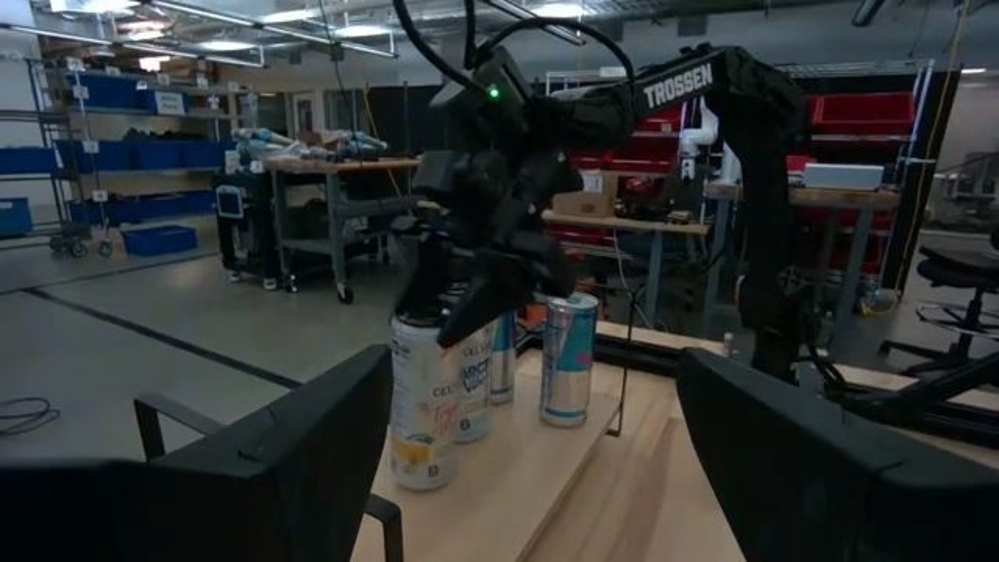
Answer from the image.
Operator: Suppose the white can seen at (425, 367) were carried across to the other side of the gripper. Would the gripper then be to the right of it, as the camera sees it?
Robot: No
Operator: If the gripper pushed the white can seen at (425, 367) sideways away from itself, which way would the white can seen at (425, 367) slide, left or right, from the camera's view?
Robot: Left
